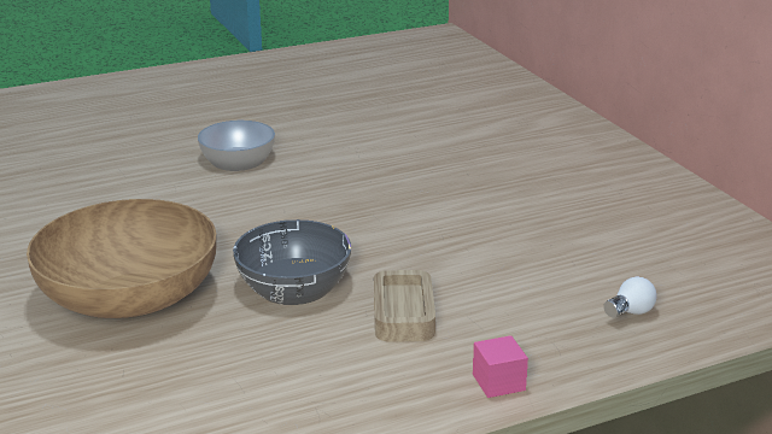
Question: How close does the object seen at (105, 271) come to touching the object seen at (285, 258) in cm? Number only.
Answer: 1.6

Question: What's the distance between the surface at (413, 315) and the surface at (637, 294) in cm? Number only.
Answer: 20.5

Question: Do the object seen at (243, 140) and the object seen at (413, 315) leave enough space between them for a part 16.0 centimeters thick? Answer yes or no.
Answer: Yes

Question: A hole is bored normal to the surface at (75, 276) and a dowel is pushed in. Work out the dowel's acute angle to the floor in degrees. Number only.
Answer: 58

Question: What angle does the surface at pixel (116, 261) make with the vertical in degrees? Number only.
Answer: 61

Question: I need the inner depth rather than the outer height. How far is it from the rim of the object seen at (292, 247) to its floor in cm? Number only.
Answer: 3.5

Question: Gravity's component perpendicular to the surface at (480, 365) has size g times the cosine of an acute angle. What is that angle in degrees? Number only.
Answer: 89

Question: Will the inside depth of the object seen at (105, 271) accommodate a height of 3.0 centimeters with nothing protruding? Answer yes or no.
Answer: Yes

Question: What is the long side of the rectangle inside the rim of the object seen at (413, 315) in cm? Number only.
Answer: 7.3

